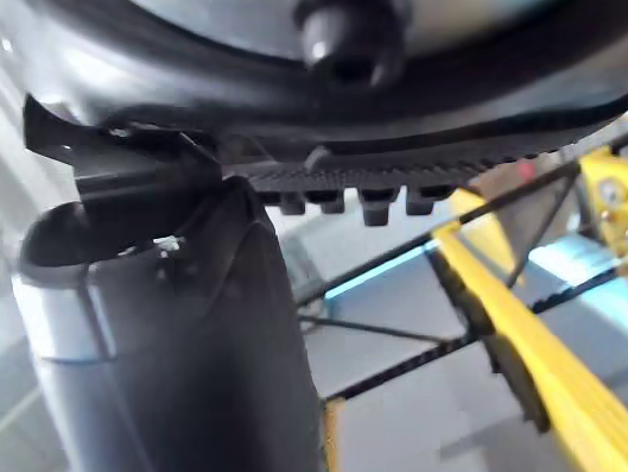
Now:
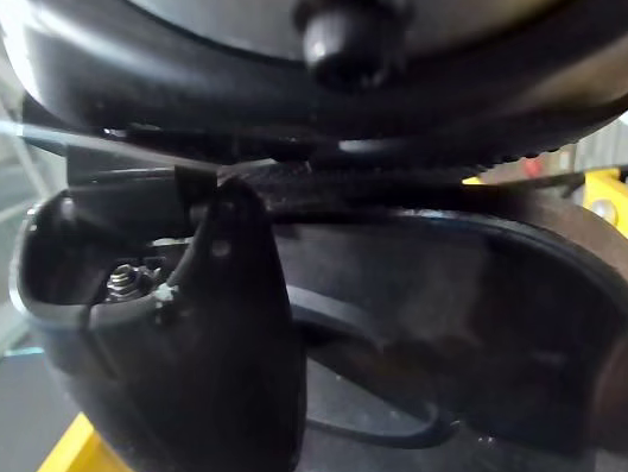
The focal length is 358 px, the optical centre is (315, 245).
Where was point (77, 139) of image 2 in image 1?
moved
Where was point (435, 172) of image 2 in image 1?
on the gripper
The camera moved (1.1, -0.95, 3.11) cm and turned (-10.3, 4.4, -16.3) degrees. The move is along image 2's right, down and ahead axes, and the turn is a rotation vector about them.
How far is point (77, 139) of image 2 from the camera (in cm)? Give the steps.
In image 1: it moved, so can't triangulate
Depth ≈ 6.7 cm
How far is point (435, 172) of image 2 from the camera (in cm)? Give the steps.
In image 1: it moves with the camera, so can't triangulate
Depth ≈ 8.0 cm
